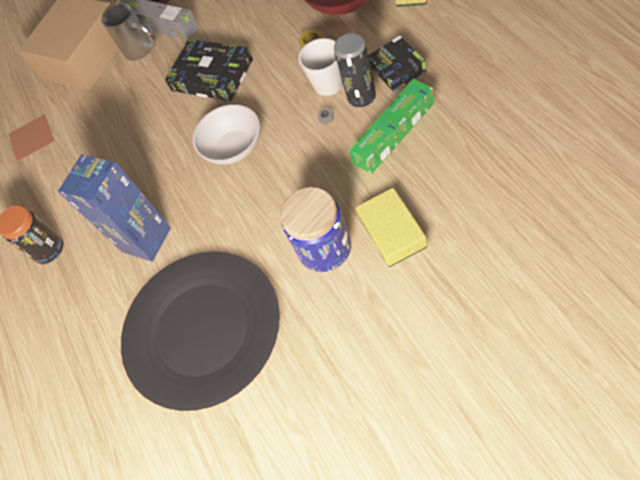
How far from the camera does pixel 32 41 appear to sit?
1.321m

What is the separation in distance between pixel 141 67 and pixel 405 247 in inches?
28.12

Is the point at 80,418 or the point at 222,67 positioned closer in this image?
the point at 80,418

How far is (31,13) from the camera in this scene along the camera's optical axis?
1.508 m

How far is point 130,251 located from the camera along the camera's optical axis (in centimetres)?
110.1

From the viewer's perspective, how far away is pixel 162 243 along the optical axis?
3.670 ft

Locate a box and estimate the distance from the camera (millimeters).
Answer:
[392,126], 1080 millimeters

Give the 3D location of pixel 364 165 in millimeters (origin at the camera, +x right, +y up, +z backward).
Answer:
(74, 123, -1082)

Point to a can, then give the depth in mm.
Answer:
[355, 70], 1079 mm

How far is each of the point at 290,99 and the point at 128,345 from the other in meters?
0.527

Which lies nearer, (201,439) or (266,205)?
(201,439)

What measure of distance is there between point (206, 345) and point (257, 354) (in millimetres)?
89

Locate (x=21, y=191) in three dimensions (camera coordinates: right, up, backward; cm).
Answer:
(-57.2, 9.3, -125.1)

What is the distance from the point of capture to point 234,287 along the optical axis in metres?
1.042

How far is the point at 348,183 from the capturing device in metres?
1.096

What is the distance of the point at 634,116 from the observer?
103.8cm

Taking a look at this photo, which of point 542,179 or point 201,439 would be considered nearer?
point 201,439

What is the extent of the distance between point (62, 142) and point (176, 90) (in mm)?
249

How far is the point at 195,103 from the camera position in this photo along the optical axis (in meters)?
1.260
